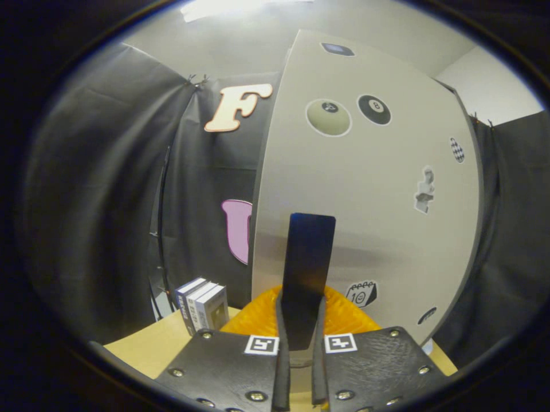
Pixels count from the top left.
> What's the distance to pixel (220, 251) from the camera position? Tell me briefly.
Pixel (220, 251) lies at roughly 692 mm from the camera.
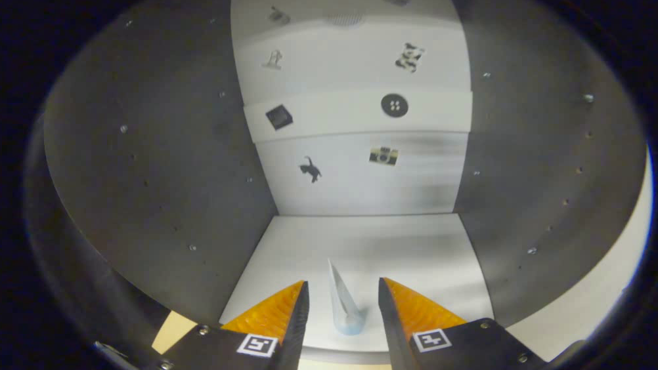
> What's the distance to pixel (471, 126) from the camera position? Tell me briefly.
Pixel (471, 126) lies at roughly 259 mm from the camera.
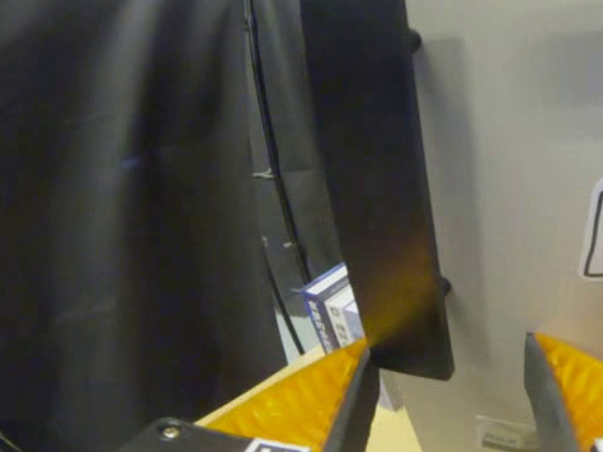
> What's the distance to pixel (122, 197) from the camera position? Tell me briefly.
Pixel (122, 197) lies at roughly 679 mm from the camera.
